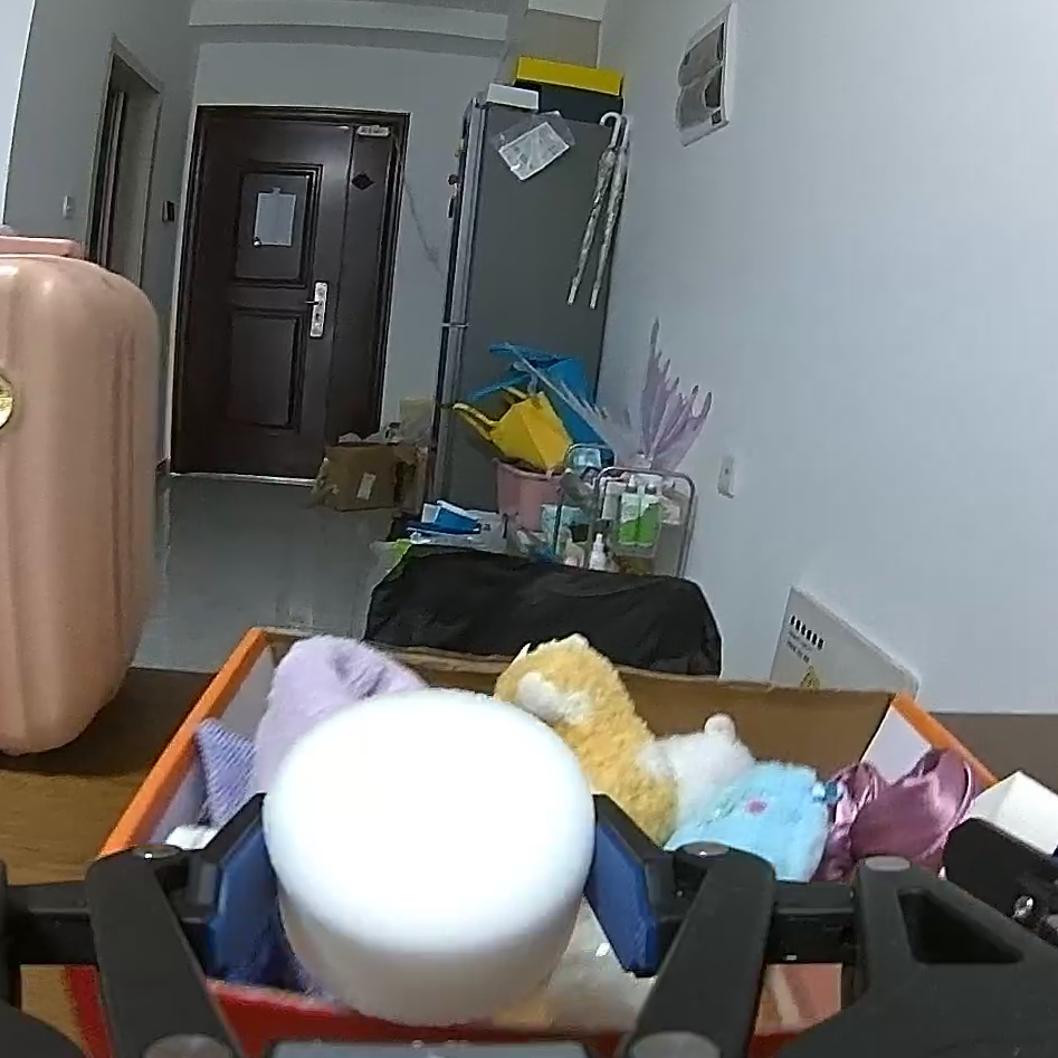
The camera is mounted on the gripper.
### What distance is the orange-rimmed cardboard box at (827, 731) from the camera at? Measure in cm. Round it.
The orange-rimmed cardboard box at (827, 731) sits about 39 cm away.

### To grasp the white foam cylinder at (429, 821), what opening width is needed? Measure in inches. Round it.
The white foam cylinder at (429, 821): about 2 in.

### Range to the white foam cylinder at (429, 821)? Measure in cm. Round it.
It's 13 cm away.

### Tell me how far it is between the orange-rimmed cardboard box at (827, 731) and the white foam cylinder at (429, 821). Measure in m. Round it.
Around 0.33 m, point to point.

